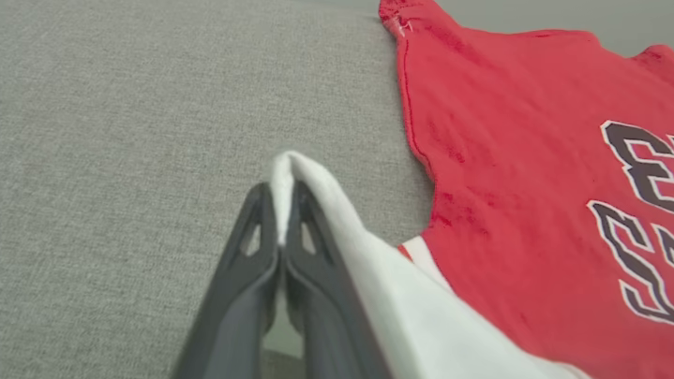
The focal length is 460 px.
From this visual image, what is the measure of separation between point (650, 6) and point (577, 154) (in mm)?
518

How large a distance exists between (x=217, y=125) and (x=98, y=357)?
0.13 m

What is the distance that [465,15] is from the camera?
65.5 cm

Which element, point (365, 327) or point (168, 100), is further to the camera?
point (168, 100)

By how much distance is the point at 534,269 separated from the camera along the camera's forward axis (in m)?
0.21

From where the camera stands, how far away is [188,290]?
169mm

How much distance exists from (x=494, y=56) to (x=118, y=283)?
0.30 metres

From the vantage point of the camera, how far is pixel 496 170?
0.24m

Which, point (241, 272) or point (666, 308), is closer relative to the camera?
point (241, 272)

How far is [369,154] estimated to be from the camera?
0.792ft

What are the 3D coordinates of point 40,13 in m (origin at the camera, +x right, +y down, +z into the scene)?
(-0.212, -0.127, 0.291)

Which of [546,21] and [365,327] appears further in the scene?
[546,21]

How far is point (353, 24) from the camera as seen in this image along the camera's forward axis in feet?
1.19

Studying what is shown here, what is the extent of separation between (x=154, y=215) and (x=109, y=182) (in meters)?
0.03

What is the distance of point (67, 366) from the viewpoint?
14.2cm

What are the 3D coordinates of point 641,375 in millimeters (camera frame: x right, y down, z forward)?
(108, 66, 181)

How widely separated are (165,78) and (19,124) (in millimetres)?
84

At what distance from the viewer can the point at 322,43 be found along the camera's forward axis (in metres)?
0.33

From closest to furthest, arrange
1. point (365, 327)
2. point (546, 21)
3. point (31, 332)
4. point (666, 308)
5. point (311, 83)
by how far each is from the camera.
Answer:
point (365, 327) < point (31, 332) < point (666, 308) < point (311, 83) < point (546, 21)

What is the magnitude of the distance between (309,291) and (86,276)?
0.12m

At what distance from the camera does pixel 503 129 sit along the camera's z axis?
27.8cm

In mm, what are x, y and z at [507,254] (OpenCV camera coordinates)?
(70, 27, 207)

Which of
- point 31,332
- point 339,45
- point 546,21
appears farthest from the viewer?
point 546,21
